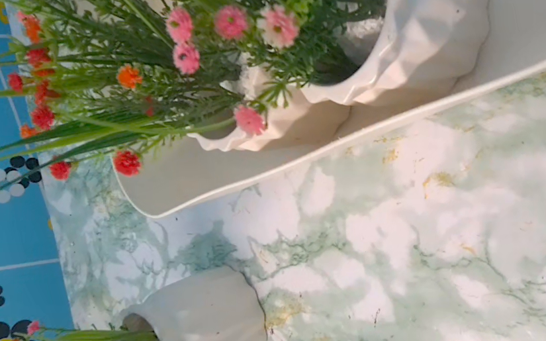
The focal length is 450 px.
Operator: Which has more distance from the camera: the point at (71, 18) or the point at (7, 198)?
Robot: the point at (7, 198)
Operator: Depth to the point at (4, 243), please. A rough figure will do.
Robot: 0.76 m
Operator: How long would a straight line from the point at (81, 220) to the point at (169, 227) be? A rough figure will do.
Robot: 0.18 m
Operator: Tell me: the point at (169, 227) or the point at (154, 59), which is nearer the camera?
Robot: the point at (154, 59)
Operator: Judging by depth only, is the point at (366, 70) nearer to the viewer than the point at (81, 220)?
Robot: yes
Operator: Checking: how far is the point at (7, 198) from the point at (154, 59)? A rough figure will do.
Robot: 0.65 m
